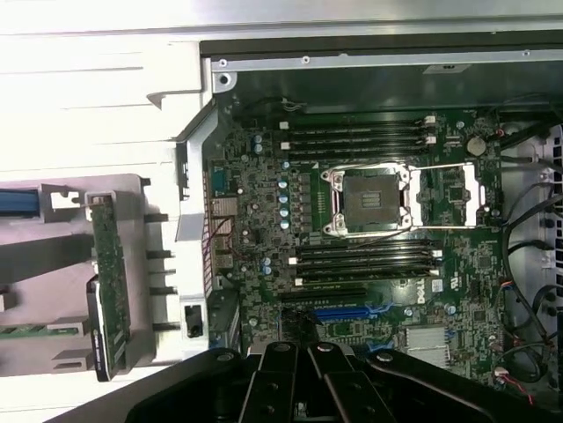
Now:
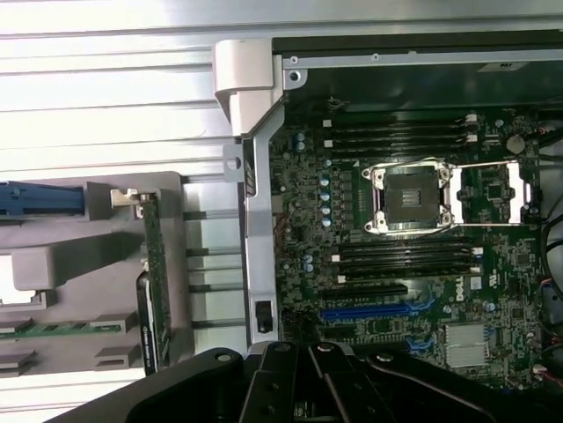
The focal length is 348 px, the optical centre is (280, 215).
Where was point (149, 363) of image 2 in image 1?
[100, 366]
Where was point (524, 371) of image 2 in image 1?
[486, 374]
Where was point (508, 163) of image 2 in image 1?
[463, 165]
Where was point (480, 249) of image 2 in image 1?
[439, 252]
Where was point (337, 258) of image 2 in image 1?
[294, 261]
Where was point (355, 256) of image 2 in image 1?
[315, 258]
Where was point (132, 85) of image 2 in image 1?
[92, 88]
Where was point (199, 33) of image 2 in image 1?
[159, 35]
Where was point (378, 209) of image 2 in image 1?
[337, 211]
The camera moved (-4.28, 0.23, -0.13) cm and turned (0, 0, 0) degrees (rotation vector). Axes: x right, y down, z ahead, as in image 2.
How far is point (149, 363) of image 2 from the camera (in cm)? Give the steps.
Same point in image 1: (100, 366)
Lens distortion: small
With the camera's turn undone = (100, 366) rotated by (0, 0, 0) degrees = (100, 366)
Parallax in x = 100 − 149 = -49 px
Pixels from centre = 100 − 280 = -180 px
Depth = (focal length × move right − pixels from centre × move ahead) / parallax = (348 × (-4.28) − (-180) × (-0.13)) / (-49) = (-1489.44 − 23.4) / (-49) = -1512.84 / (-49) = 30.9 cm
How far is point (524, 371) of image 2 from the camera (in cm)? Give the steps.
Same point in image 1: (486, 374)
Lens distortion: small
With the camera's turn undone = (486, 374) rotated by (0, 0, 0) degrees = (486, 374)
Parallax in x = 486 − 524 = -38 px
Pixels from centre = 486 − 280 = 206 px
Depth = (focal length × move right − pixels from centre × move ahead) / parallax = (348 × (-4.28) − 206 × (-0.13)) / (-38) = (-1489.44 − (-26.78)) / (-38) = -1462.66 / (-38) = 38.5 cm
